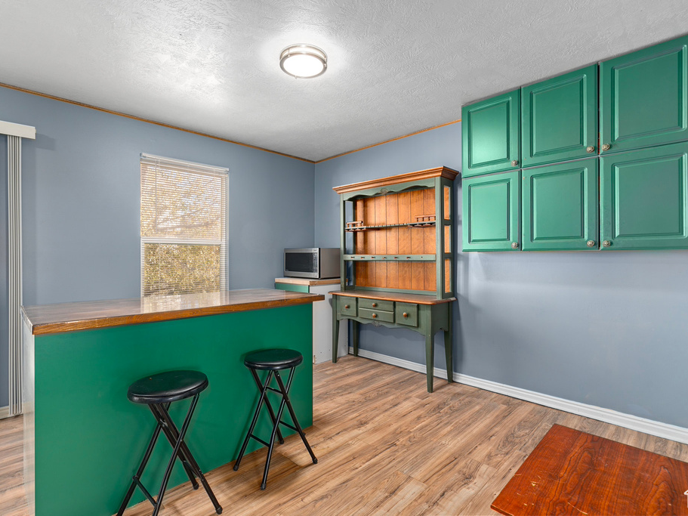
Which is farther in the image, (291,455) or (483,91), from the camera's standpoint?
(483,91)

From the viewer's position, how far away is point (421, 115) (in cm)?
341

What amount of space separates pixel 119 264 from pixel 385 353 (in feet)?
9.51

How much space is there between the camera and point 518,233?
2.91m

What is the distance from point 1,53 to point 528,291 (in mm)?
4169

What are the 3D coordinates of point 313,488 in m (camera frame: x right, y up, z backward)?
(-0.16, -1.23, -1.92)

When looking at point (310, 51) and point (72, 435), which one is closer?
point (72, 435)

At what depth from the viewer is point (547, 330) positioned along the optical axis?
2989 millimetres

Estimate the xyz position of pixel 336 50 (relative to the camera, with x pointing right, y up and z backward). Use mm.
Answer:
(-52, 1333, -2318)

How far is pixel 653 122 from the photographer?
2.34 meters

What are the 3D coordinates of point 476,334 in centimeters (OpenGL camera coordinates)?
(123, -71, -342)

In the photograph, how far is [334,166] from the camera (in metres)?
4.74

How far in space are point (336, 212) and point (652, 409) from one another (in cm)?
347

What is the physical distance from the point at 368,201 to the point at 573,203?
2.19 m

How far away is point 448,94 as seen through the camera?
3.00 metres

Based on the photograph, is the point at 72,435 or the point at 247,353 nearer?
the point at 72,435

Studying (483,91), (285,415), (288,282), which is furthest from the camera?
(288,282)

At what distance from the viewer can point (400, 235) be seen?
4.00 meters

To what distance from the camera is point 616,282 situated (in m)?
2.67

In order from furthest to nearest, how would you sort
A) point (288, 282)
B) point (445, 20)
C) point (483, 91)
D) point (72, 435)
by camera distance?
point (288, 282) → point (483, 91) → point (445, 20) → point (72, 435)

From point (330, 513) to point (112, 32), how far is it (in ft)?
9.45

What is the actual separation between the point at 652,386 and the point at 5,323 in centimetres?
470

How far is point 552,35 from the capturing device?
222 cm
